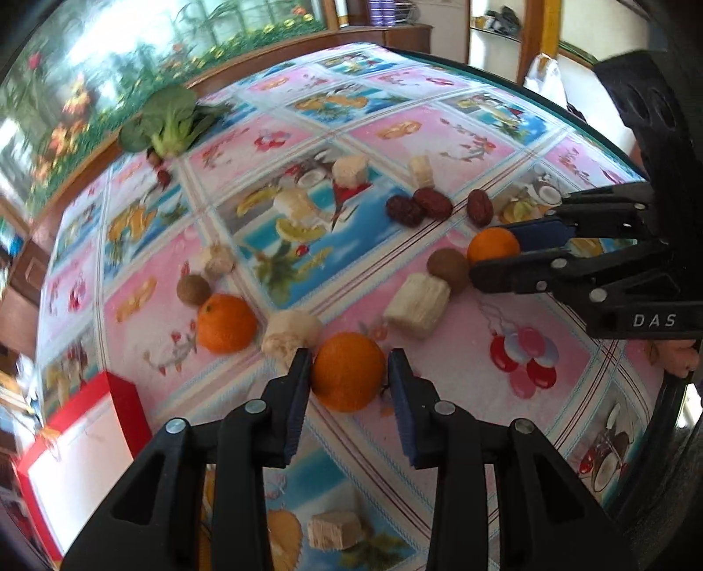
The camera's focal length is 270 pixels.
**how far away is the spot at pixel (522,257) from the camera in this shot
Measure in centimeters. No need to be exact. Answer in a sentence.**
It's roughly 11cm from the lens.

**I'd like the distance from the camera to the pale chunk at (289,334). Measure in centimeters. No need to be exact. Tell me briefly.**
Roughly 12cm.

**How far away from the viewer does the orange at (349,371) sit? Measure in centimeters. No need to be exact. Answer in a sentence.**
Its depth is about 11cm.

**Estimate the camera's range to the spot at pixel (174,249). Measure in centimeters. No need to be exact. Tell me briefly.**
Depth: 19cm.

**Has the spot at pixel (205,236) got more than 30cm of space between it and the camera? (Y/N)**
N

**Find the real distance, not the image one, between the orange at (349,371) and the pale chunk at (289,334). Measure in centimeters. No need to be exact. Tell me briefly.**
Looks like 3cm.

